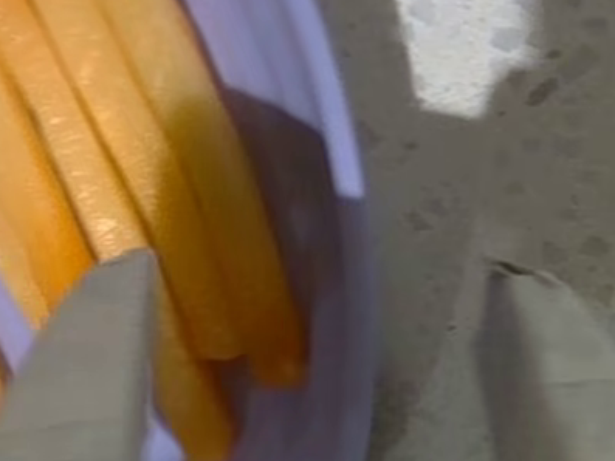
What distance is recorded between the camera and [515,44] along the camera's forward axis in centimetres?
14.1

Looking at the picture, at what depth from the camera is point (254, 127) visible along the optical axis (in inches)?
5.77

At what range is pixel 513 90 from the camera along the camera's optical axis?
142 mm

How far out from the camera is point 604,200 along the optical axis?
140 millimetres

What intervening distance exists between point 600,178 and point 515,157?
0.038 ft

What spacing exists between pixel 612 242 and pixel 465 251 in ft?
0.07

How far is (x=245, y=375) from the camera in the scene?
0.510ft

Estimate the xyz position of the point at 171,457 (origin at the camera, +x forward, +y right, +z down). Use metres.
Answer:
(0.164, -0.023, 0.038)

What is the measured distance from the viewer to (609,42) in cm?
13.8

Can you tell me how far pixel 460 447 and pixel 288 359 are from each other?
3.0cm

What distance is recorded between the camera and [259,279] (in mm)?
145

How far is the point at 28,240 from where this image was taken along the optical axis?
0.15m

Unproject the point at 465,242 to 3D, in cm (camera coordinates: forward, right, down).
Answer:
(14.7, 2.2, 0.2)

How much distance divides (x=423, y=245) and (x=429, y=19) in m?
0.03

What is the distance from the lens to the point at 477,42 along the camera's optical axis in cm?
14.2

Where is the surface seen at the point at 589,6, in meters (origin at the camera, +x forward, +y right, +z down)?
(0.138, 0.036, -0.029)
